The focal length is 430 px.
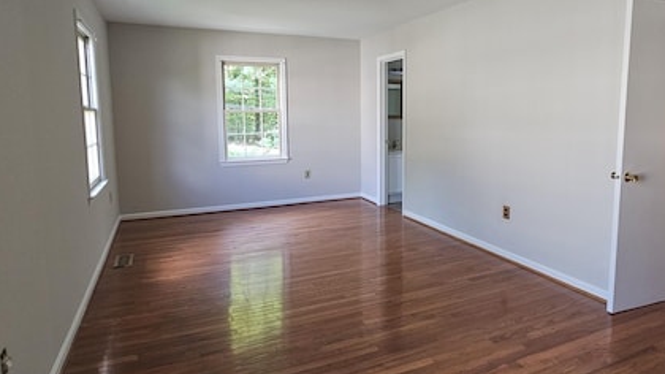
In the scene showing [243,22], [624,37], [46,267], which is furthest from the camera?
[243,22]

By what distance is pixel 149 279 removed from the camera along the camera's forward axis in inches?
143

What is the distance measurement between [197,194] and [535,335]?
4.47m

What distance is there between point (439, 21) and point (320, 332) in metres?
3.42

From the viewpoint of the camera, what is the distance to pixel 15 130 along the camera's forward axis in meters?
1.83

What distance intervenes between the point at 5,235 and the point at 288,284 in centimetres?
208

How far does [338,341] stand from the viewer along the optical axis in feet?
8.58

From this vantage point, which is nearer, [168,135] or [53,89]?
[53,89]

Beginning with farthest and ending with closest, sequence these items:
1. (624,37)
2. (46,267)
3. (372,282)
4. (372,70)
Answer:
(372,70), (372,282), (624,37), (46,267)

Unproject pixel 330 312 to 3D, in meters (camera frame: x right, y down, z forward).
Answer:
(-0.01, 0.85, 2.98)

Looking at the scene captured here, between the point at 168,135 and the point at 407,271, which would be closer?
the point at 407,271

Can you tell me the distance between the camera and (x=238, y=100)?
5.85 meters

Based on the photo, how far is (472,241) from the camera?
14.1 ft

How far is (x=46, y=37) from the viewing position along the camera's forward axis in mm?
2335

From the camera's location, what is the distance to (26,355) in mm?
1904

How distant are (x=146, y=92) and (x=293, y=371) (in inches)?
167

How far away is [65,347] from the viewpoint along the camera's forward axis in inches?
99.4

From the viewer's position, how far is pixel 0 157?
1.67 meters

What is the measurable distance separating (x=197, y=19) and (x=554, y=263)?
4480 mm

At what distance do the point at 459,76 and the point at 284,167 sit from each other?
2.92 m

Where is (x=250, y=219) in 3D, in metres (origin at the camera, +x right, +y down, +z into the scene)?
(-1.03, 0.40, 5.53)

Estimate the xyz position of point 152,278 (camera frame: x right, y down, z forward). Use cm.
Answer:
(-148, 74, 366)
